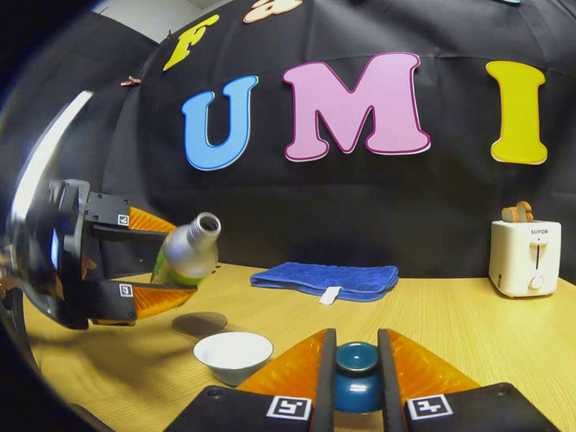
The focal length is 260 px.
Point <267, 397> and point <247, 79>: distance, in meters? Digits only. 0.895
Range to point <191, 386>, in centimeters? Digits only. 20.4
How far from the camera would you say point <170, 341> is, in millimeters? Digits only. 317
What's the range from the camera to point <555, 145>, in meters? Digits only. 0.300
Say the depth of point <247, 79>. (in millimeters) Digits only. 731
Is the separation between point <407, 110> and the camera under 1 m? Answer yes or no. Yes.
